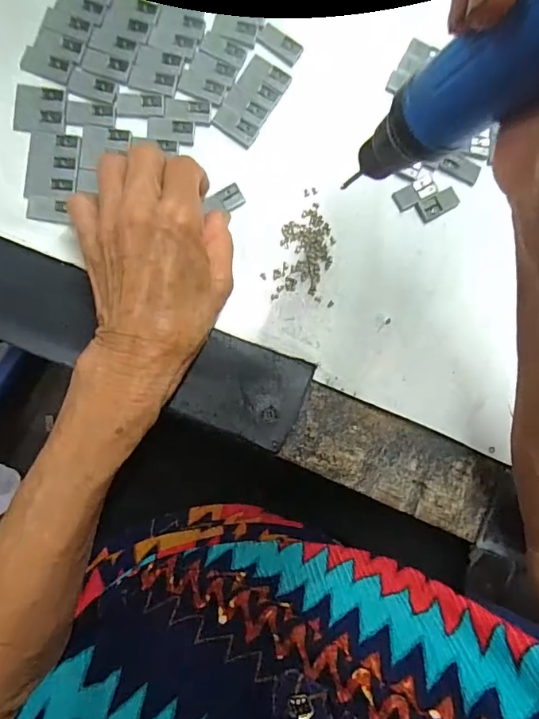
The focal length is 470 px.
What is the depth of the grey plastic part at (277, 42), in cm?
29.6
